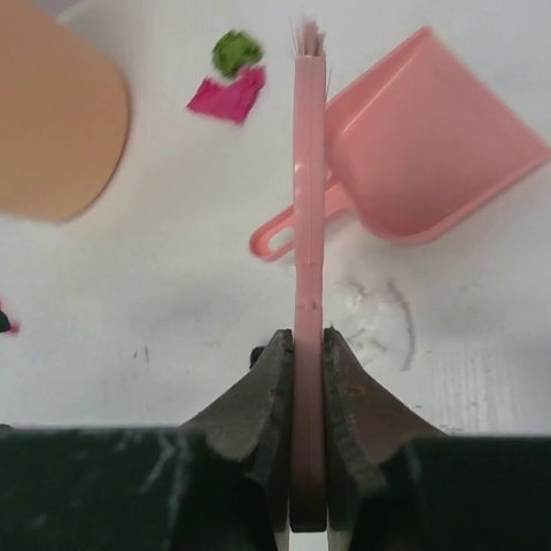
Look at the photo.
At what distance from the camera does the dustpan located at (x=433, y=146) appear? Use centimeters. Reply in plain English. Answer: 36.0 centimetres from the camera.
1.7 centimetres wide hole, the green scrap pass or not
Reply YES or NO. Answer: NO
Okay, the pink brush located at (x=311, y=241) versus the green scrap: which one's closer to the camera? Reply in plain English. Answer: The pink brush is closer to the camera.
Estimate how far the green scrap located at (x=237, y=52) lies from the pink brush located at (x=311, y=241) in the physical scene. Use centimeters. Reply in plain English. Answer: About 39.2 centimetres.
